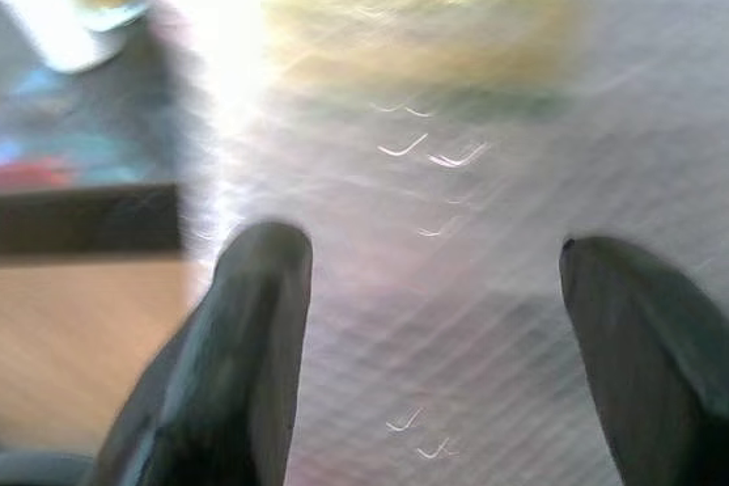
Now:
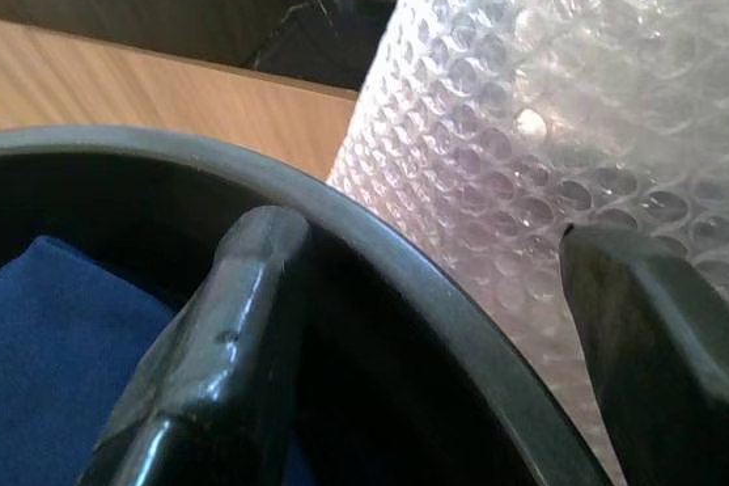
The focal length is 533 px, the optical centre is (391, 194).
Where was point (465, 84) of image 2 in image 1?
hidden
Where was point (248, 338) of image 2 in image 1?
on the gripper
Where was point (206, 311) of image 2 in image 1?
on the gripper
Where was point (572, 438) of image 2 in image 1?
on the gripper
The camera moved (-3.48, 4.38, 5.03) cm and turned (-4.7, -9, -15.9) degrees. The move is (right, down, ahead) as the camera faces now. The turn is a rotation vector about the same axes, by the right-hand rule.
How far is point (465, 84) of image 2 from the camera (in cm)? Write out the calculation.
Same point in image 1: hidden, so can't triangulate
Estimated depth ≈ 12.4 cm
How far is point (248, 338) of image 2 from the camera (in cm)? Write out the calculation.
Same point in image 1: it moves with the camera, so can't triangulate
Estimated depth ≈ 6.4 cm
